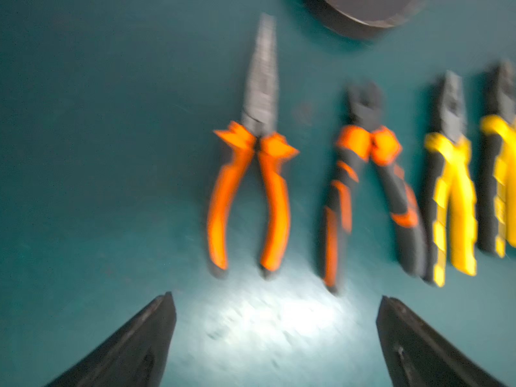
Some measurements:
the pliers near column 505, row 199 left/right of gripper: Right.
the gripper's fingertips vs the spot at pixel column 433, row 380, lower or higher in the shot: Higher.
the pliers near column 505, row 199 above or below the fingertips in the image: Above.
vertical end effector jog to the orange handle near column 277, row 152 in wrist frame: 42 mm up.
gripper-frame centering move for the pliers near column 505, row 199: 239 mm right; 25 mm down.
